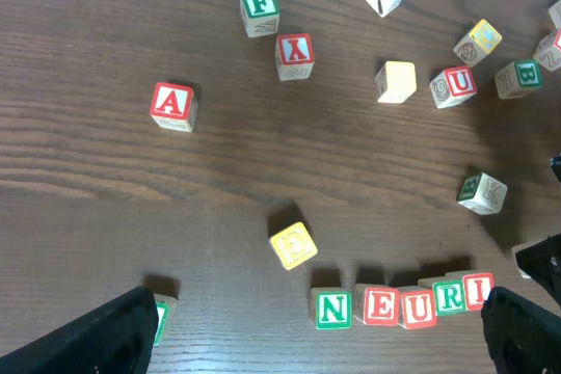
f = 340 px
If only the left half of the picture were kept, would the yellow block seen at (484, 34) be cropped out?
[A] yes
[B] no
A

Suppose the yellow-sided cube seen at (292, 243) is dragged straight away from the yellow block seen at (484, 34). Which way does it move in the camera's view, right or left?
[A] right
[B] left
B

